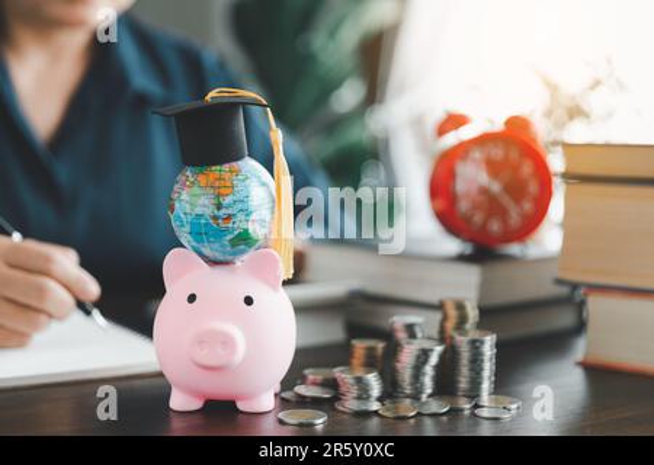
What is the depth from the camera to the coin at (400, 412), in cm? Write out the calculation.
Edges: (377, 411), (417, 410)
Real size parallel to the image plane ~ 2.3 cm
Size in the image = sqrt((417 - 377)**2 + (411 - 410)**2) = 40 px
Focal length ~ 1720 px
Depth = focal length * real size / size in the image = 1720 * 2.3 / 40 = 98.9 cm
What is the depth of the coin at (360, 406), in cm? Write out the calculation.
Edges: (340, 404), (381, 406)
Real size parallel to the image plane ~ 2.3 cm
Size in the image = sqrt((381 - 340)**2 + (406 - 404)**2) = 41 px
Depth = focal length * real size / size in the image = 1720 * 2.3 / 41 = 96.5 cm
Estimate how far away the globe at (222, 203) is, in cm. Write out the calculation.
Edges: (223, 164), (223, 263)
Real size parallel to the image plane ~ 5.6 cm
Size in the image = 263 - 164 = 99 px
Depth = focal length * real size / size in the image = 1720 * 5.6 / 99 = 97.3 cm
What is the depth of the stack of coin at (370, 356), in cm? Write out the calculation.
Edges: (350, 347), (385, 347)
Real size parallel to the image plane ~ 2.2 cm
Size in the image = 385 - 350 = 35 px
Depth = focal length * real size / size in the image = 1720 * 2.2 / 35 = 108.1 cm
